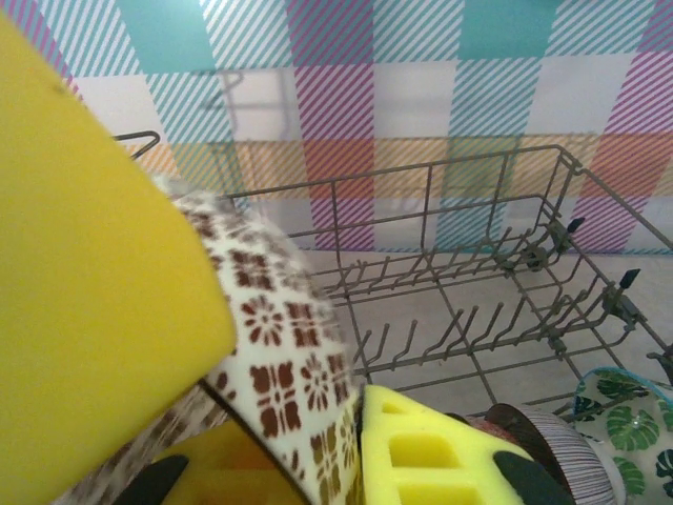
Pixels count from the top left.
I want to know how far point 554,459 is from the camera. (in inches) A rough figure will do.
10 inches
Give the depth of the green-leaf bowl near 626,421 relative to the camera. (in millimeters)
339 millimeters
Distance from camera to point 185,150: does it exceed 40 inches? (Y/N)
N
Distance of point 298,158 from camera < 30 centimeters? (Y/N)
N
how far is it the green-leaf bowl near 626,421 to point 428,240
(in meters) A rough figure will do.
0.32 meters
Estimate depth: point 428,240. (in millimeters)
597 millimeters
